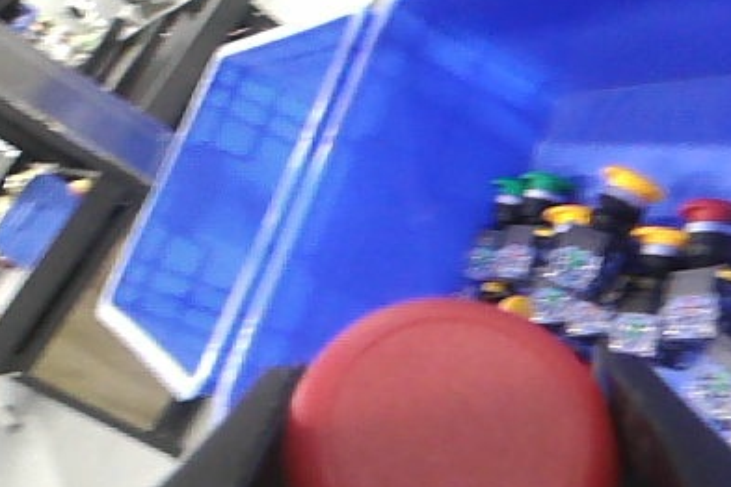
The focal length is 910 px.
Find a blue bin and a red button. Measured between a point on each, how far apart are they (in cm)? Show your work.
Blue bin: pixel (188, 263), depth ≈ 103.6 cm
Red button: pixel (452, 448), depth ≈ 9.2 cm
Offset across the image ≈ 30.1 cm
Depth offset = 103.6 - 9.2 = 94.4 cm
Straight-line distance = √(offset across the image² + depth offset²) = √(30.1² + 94.4²) = 99.1 cm
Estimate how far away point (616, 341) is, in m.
0.51
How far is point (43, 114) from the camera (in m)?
1.05
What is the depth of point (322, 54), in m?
0.86
